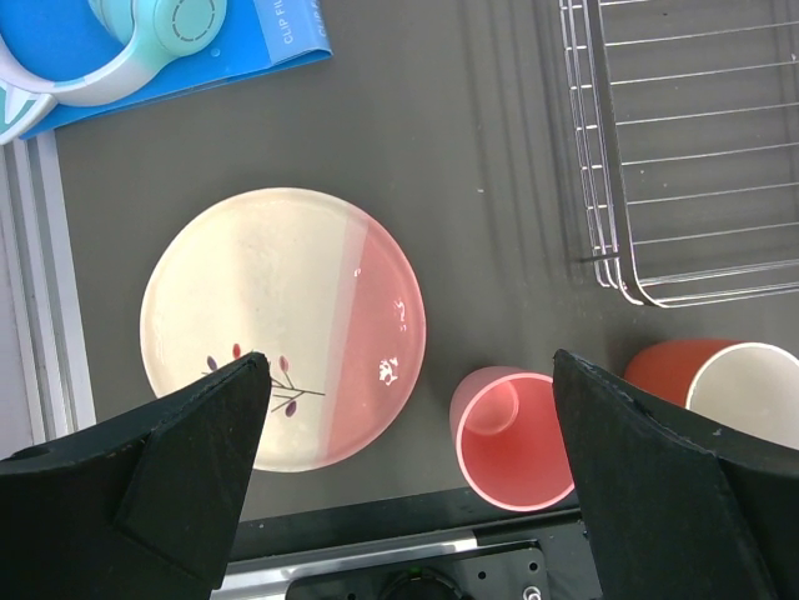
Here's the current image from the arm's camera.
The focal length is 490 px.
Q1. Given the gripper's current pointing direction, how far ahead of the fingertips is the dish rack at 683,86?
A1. 29.6 centimeters

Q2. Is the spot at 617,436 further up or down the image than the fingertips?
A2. down

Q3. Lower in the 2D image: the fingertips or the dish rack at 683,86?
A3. the fingertips

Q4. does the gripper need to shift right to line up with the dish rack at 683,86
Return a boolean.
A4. true

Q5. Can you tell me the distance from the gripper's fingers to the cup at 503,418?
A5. 24.5 centimeters

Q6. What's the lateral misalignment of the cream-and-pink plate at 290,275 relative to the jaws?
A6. left 8.9 centimeters

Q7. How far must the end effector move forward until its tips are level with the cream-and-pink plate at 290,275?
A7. 16.7 centimeters

